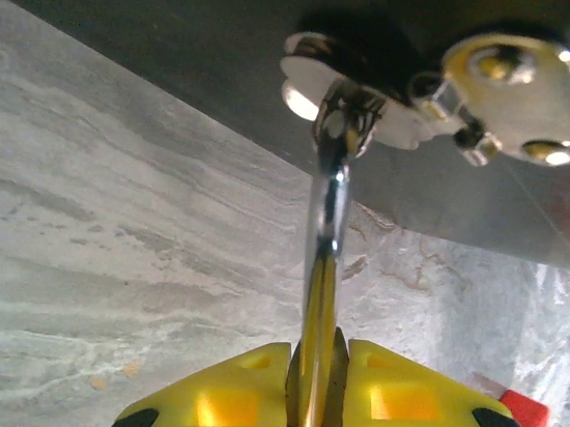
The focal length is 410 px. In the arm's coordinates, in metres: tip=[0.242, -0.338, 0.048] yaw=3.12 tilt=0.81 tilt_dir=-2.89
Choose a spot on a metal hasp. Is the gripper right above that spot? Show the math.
Metal hasp: at (349, 110)
Where the gripper would land: (228, 316)
Error right in the image ≈ -0.013 m (measured in the arm's xy plane; from this camera angle, the point appears right of the landing spot)
Error up in the image ≈ 0.057 m
Image right, in the arm's axes = (cos(yaw), sin(yaw)) = (cos(3.12), sin(3.12)) = (-1.000, 0.022)
Image up, in the arm's axes = (-sin(yaw), cos(yaw)) = (-0.022, -1.000)
Move = error right × image right + error up × image up = -0.013 × (-1.000, 0.022) + 0.057 × (-0.022, -1.000) = (0.012, -0.057) m
New position = tip + move = (0.242, -0.338) + (0.012, -0.057) = (0.254, -0.395) m
Length of the move = √(0.012² + (-0.057)²) = 0.058 m
Lined up (within 0.02 m)? 0.058 ≥ 0.02, so no
